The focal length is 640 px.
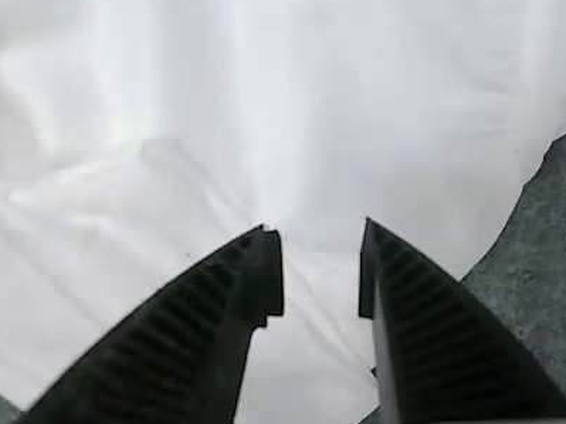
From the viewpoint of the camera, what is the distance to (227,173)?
184 millimetres

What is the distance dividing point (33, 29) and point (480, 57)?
12.4 cm

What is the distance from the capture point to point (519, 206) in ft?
0.661

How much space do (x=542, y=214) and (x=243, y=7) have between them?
11.4 cm

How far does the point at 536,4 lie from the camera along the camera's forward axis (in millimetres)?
182

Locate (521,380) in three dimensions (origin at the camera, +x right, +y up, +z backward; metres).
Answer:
(0.033, -0.023, -0.089)

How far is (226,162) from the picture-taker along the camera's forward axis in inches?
7.22

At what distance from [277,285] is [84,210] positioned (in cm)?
7.5

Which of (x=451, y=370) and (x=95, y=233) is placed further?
(x=95, y=233)

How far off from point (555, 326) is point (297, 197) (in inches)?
3.94

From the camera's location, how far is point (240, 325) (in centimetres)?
11.2

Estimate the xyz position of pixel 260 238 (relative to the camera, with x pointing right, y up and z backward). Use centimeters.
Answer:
(-0.4, -0.5, -12.8)

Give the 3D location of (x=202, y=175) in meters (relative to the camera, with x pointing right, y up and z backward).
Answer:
(-0.023, 0.010, -0.183)

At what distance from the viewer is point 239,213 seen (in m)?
0.188

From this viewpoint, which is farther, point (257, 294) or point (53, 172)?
point (53, 172)

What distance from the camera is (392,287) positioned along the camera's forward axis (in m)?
0.111

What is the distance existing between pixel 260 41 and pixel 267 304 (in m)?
0.081

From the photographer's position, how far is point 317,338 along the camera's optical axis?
203 millimetres

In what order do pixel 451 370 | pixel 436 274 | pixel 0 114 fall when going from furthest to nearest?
pixel 0 114 → pixel 436 274 → pixel 451 370

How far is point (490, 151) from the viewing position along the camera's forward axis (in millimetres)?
194

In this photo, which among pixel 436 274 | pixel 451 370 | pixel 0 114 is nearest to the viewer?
pixel 451 370

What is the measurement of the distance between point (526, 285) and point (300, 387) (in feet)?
0.263

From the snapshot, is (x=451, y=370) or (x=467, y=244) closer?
(x=451, y=370)
